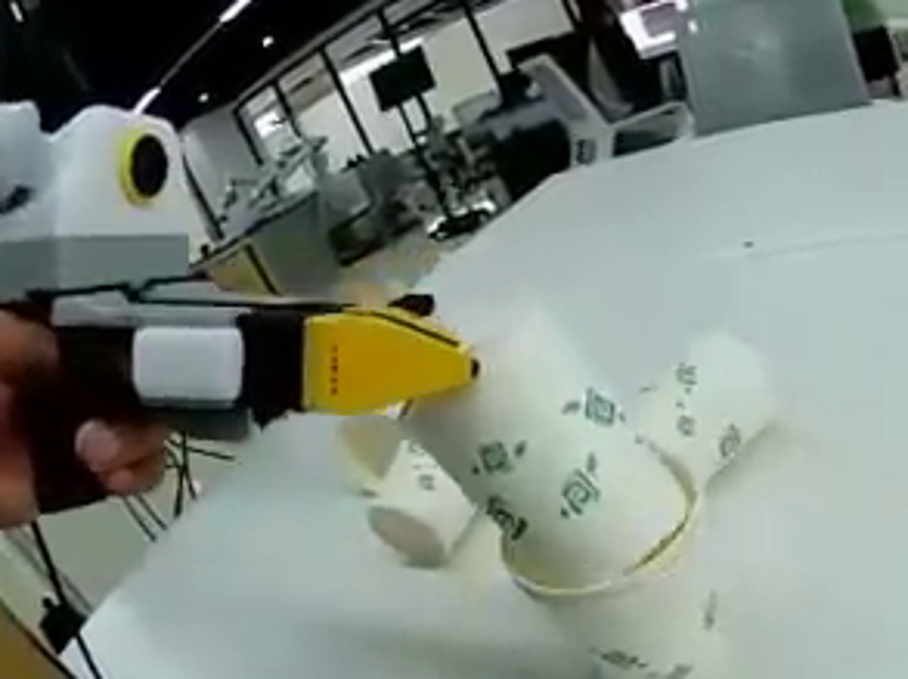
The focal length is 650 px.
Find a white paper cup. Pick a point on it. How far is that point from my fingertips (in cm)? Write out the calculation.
Where the fingertips would meet: pixel (595, 675), depth: about 12.8 cm
White paper cup: pixel (423, 513), depth: about 36.0 cm
Forward = object depth - fingertip depth = 36.0 - 12.8 = 23.2 cm
Right of the fingertips: about -7.8 cm
Down from the fingertips: about 0.3 cm
Total distance = sqrt(forward^2 + right^2 + down^2) = sqrt(23.2^2 + (-7.8)^2 + 0.3^2) = 24.5 cm
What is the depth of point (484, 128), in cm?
415.1
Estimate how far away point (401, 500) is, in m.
0.363
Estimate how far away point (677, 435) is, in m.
0.320
